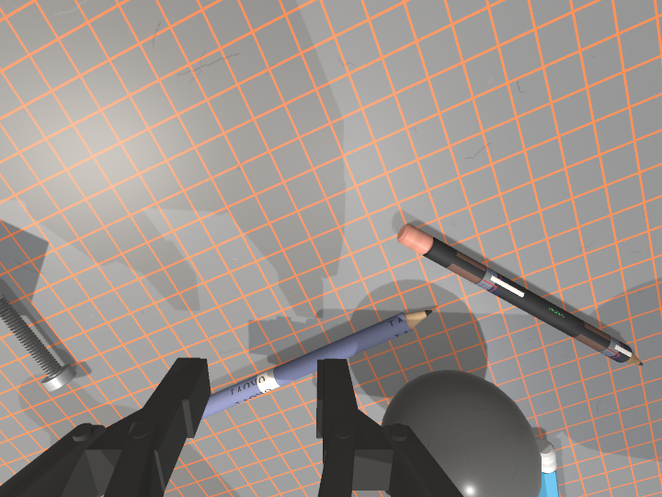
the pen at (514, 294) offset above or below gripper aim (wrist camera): 2.4cm up
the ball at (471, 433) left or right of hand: Right
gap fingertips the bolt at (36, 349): 9.9cm
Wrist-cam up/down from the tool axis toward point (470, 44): Up
